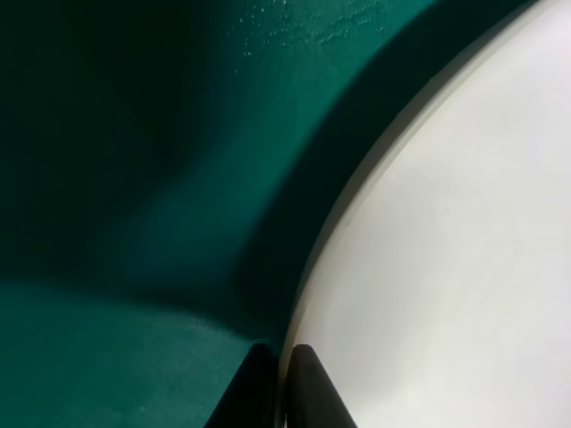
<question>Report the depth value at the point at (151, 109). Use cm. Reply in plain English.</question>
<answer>Depth: 7.8 cm.</answer>
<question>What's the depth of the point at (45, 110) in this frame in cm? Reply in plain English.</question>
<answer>7.5 cm, roughly.</answer>
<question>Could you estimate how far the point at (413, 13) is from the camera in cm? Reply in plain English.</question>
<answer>About 7.7 cm.</answer>
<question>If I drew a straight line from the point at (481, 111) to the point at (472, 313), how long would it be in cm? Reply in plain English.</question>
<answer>I'd say 5.0 cm.</answer>
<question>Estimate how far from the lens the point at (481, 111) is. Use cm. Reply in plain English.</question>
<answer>The camera is 8.8 cm from the point at (481, 111).</answer>
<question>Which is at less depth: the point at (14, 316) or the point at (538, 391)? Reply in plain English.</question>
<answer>The point at (14, 316), by the look of it.</answer>
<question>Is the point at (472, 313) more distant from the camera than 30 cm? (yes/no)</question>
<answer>no</answer>
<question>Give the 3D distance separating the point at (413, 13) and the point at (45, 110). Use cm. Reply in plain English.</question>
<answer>It's about 6.5 cm.</answer>
